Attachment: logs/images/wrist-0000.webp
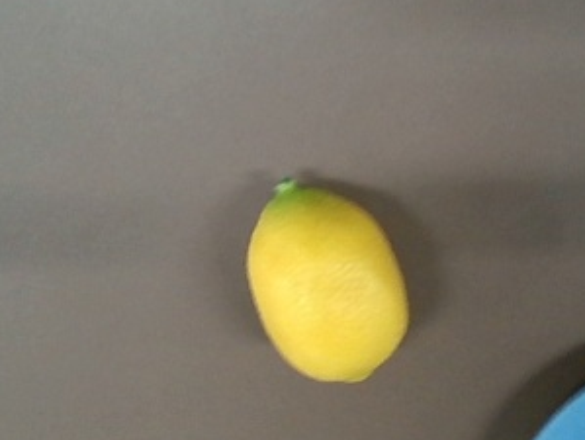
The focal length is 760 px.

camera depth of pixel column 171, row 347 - 39 cm
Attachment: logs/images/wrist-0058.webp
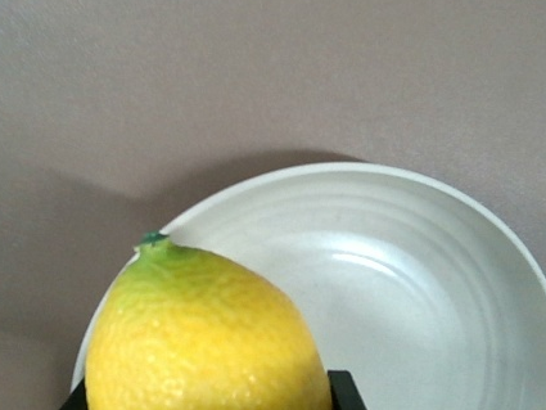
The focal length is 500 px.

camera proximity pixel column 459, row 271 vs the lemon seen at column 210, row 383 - the lemon seen at column 210, row 383
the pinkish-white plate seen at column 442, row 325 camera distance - 21 cm
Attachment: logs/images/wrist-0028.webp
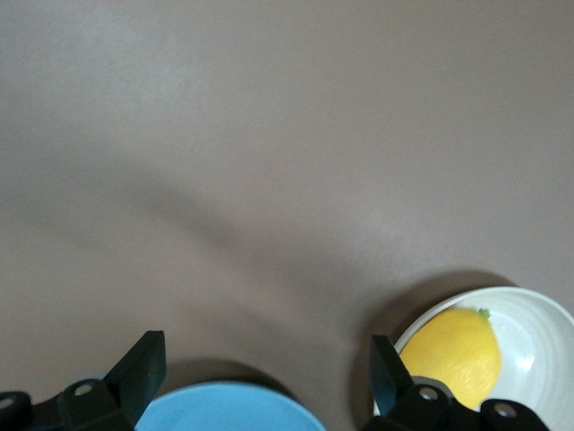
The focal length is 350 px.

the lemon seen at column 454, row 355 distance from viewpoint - 24 cm
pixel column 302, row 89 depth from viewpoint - 26 cm
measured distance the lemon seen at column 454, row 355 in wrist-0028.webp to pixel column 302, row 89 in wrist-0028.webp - 22 cm
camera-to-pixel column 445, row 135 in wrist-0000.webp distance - 34 cm
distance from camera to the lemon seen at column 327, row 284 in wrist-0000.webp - 31 cm
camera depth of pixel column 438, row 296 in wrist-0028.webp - 30 cm
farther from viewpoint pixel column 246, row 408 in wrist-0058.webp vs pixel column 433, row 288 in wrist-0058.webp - pixel column 433, row 288 in wrist-0058.webp
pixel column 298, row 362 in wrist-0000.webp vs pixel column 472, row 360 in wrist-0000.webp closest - pixel column 298, row 362 in wrist-0000.webp
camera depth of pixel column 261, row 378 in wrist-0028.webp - 28 cm
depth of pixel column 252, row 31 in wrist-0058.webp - 19 cm
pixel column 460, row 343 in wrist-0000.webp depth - 37 cm
